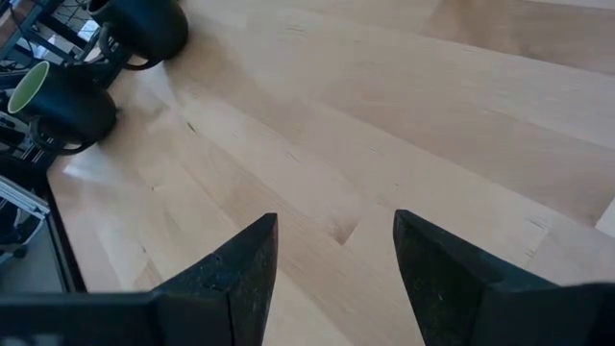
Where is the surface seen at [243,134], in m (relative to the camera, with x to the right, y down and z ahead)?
(-0.071, -0.043, 0.342)

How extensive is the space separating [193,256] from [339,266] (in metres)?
0.16

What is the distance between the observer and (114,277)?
359 mm

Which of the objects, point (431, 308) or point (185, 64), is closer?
point (431, 308)

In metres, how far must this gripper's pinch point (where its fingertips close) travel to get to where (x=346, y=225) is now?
0.14

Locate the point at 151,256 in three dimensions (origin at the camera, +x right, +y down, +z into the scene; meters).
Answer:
(-0.173, 0.090, 0.341)

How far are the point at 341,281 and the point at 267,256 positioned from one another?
15.8cm

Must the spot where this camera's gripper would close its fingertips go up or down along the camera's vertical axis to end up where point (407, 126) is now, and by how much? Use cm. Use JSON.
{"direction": "up", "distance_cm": 5.6}

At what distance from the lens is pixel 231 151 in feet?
1.12

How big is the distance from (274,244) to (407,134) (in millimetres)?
185

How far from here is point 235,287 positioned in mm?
60

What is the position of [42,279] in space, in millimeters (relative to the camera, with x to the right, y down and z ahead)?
(-366, 145, 426)

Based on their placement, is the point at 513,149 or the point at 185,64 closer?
the point at 513,149

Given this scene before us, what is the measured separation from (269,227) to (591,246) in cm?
18.5

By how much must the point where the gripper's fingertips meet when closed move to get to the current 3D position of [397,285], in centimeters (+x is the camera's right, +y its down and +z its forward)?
(4.9, 5.7, 10.0)

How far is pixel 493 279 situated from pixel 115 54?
21.45 inches

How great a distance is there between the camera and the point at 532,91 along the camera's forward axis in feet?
0.70

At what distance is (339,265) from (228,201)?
0.14m

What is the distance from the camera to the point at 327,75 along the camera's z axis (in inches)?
12.36

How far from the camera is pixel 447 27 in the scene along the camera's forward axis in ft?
0.87

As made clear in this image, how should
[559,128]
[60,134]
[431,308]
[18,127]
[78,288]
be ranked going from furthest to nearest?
[18,127], [60,134], [78,288], [559,128], [431,308]

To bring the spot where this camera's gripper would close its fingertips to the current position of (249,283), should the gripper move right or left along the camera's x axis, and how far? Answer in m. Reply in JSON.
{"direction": "left", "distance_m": 0.023}

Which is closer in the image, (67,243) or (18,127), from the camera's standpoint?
(67,243)

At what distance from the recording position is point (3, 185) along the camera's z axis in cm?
47.2

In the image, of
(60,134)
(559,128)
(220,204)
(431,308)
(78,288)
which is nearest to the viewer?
(431,308)

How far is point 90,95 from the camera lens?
0.45m

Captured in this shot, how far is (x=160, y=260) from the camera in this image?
331 millimetres
